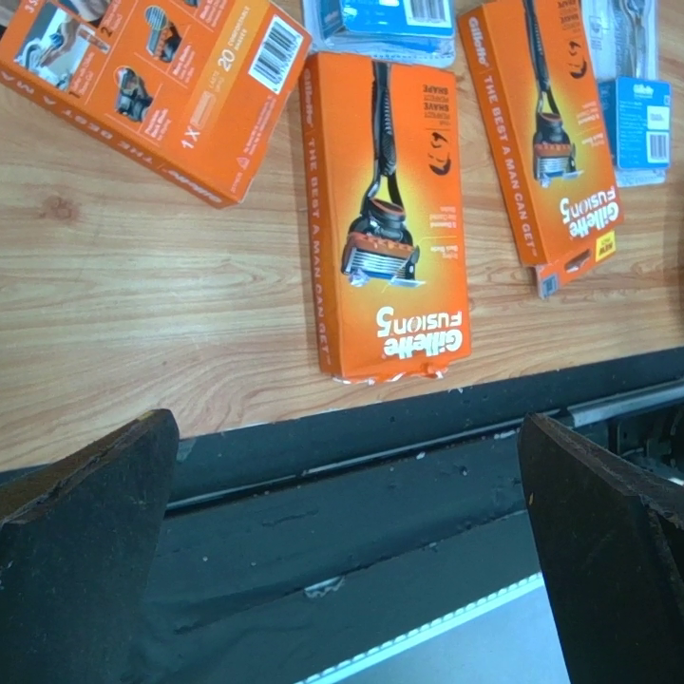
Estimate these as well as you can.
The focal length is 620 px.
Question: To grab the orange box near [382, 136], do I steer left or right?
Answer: right

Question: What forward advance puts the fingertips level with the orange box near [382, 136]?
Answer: Roughly 23.2cm ahead of the tips.

